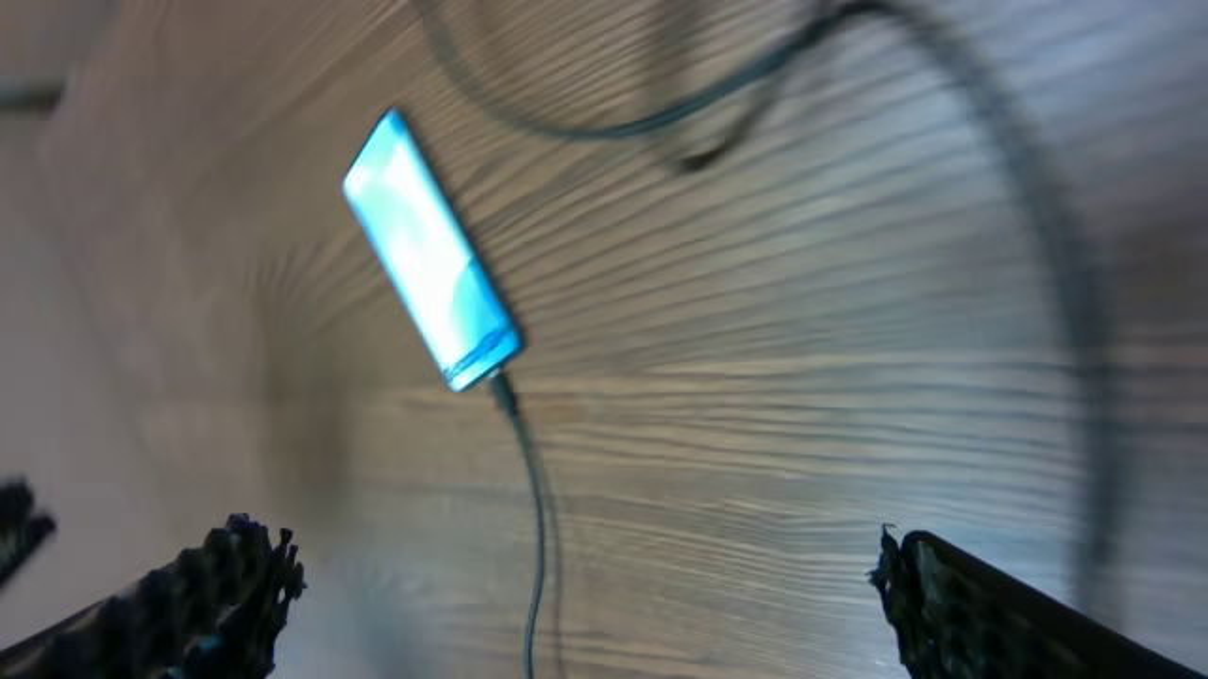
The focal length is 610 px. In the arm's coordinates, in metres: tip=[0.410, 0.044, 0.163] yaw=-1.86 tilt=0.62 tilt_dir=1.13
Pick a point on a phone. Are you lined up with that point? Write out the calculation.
Phone: pixel (391, 189)
Spot straight below the gripper: (866, 306)
Offset right in the image ≈ -0.269 m
Offset up in the image ≈ 0.026 m
Image right, in the arm's axes = (cos(yaw), sin(yaw)) = (cos(-1.86), sin(-1.86)) = (-0.285, -0.958)
Image up, in the arm's axes = (-sin(yaw), cos(yaw)) = (0.958, -0.285)
Move = offset right · image right + offset up · image up = -0.269 · (-0.285, -0.958) + 0.026 · (0.958, -0.285) = (0.102, 0.250) m
New position = tip + move = (0.410, 0.044) + (0.102, 0.250) = (0.512, 0.294) m
Distance to move = √(0.102² + 0.250²) = 0.270 m
Lined up (within 0.02 m)? 0.270 ≥ 0.02, so no
